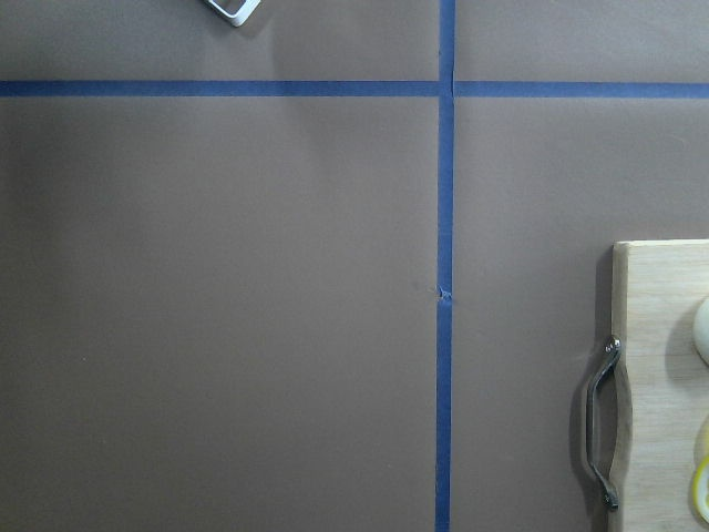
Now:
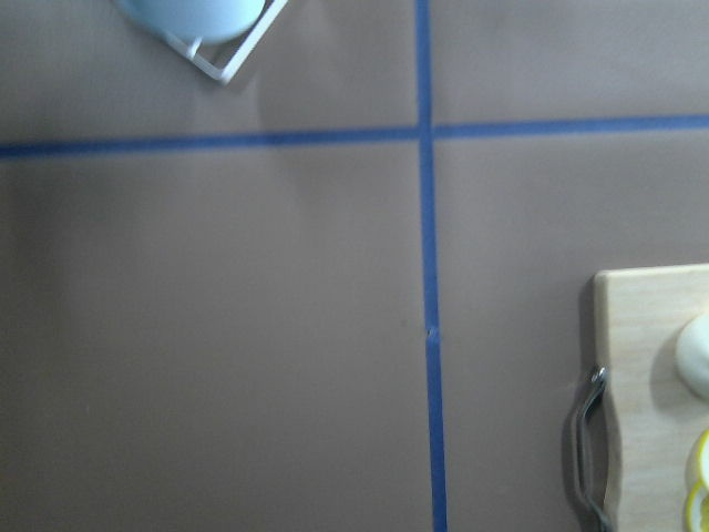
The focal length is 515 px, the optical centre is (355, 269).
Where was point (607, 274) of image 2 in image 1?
[627, 243]
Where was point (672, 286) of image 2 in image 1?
[693, 257]
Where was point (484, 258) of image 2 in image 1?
[502, 222]
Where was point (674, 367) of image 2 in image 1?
[691, 340]
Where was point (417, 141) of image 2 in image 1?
[437, 96]
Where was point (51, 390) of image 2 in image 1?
[46, 343]
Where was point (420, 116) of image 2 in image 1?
[441, 71]
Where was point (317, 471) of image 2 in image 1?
[321, 434]
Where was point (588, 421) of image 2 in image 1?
[599, 392]
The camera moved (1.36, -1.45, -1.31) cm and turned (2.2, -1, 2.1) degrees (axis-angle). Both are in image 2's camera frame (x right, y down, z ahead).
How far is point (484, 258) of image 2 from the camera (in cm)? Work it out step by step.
Match in image 1: (502, 222)
Lens distortion: small
With the camera's turn undone = (502, 222) rotated by (-2.2, 1, -2.1) degrees = (510, 236)
Disparity in x = 510 - 484 = 26 px
Pixels from centre = 510 - 355 = 155 px
Depth = (focal length * move right - pixels from centre * move ahead) / disparity = (515 * 1.36 - 155 * (-1.31)) / 26 = (700.4 - (-203.05)) / 26 = 903.45 / 26 = 34.7 cm
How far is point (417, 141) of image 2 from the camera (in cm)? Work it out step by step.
Match in image 1: (437, 96)
Lens distortion: small
With the camera's turn undone = (437, 96) rotated by (-2.2, 1, -2.1) degrees = (439, 114)
Disparity in y = 114 - 141 = -27 px
Pixels from centre = 114 - 269 = -155 px
Depth = (focal length * move down - pixels from centre * move ahead) / disparity = (515 * (-1.45) - (-155) * (-1.31)) / (-27) = (-746.75 - 203.05) / (-27) = -949.8 / (-27) = 35.2 cm
